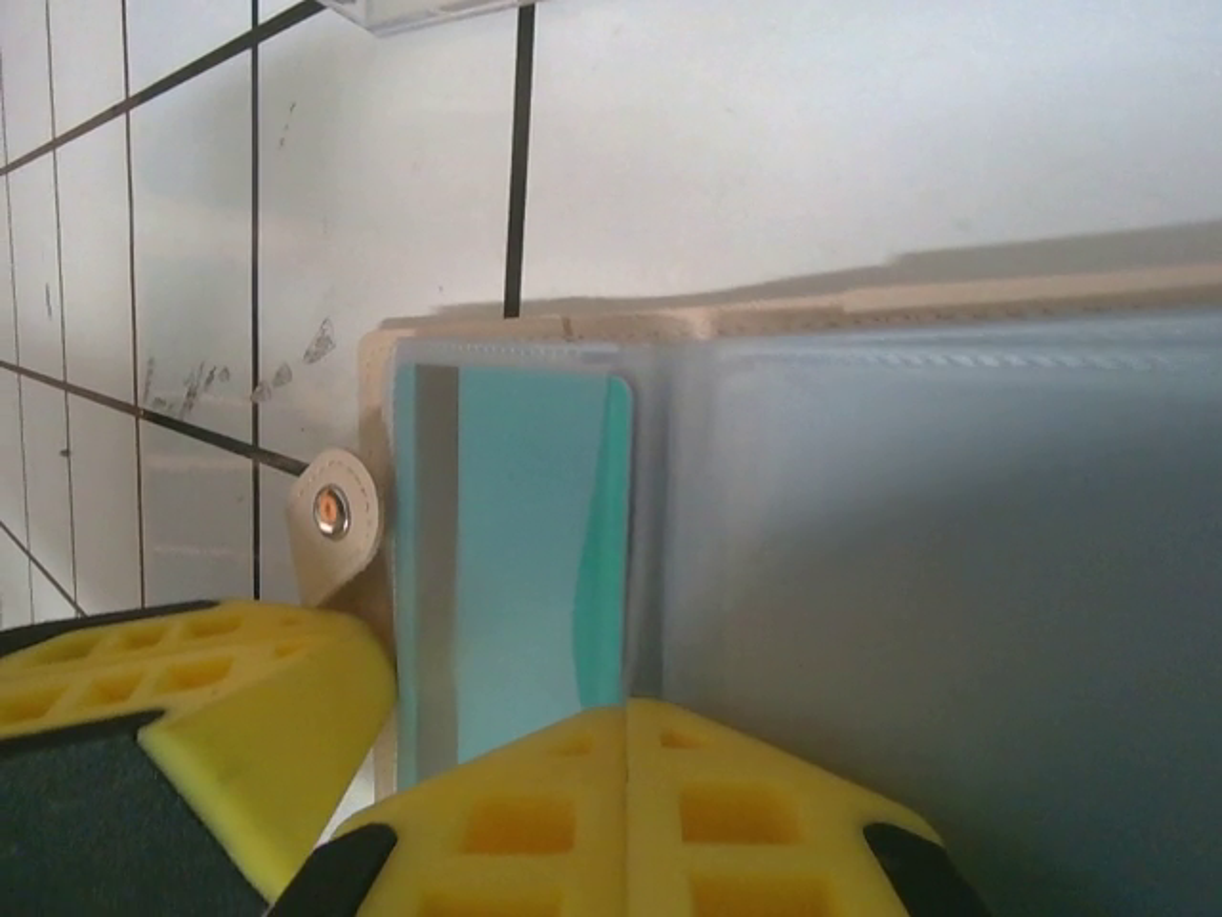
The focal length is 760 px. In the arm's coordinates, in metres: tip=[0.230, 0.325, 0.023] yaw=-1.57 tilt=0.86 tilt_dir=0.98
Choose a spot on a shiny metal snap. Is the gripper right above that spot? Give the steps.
Shiny metal snap: pixel (333, 516)
Where the gripper would land: (684, 720)
Error right in the image ≈ -0.066 m
Error up in the image ≈ 0.025 m
Image right, in the arm's axes = (cos(yaw), sin(yaw)) = (cos(-1.57), sin(-1.57)) = (0.001, -1.000)
Image up, in the arm's axes = (-sin(yaw), cos(yaw)) = (1.000, 0.001)
Move = error right × image right + error up × image up = -0.066 × (0.001, -1.000) + 0.025 × (1.000, 0.001) = (0.025, 0.066) m
Goal = tip + move = (0.230, 0.325) + (0.025, 0.066) = (0.255, 0.391) m
Length of the move = √(0.025² + 0.066²) = 0.071 m
Lined up (within 0.02 m)? 0.071 ≥ 0.02, so no
